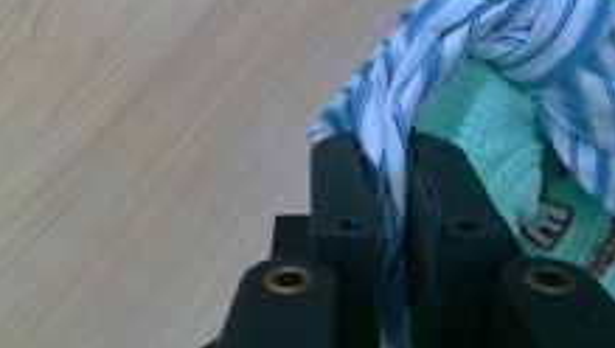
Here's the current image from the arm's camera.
[request] How far is pixel (23, 113) from me, looking through this camera? Round it.
[reply] 9 inches
[request] How far is the striped strip near (565, 37) from me, looking through this camera? Round it.
[reply] 4 inches
[request] How far is pixel (164, 26) from me, looking through this camera? Round it.
[reply] 9 inches
[request] How far is pixel (242, 60) from me, looking through this camera? Round it.
[reply] 9 inches
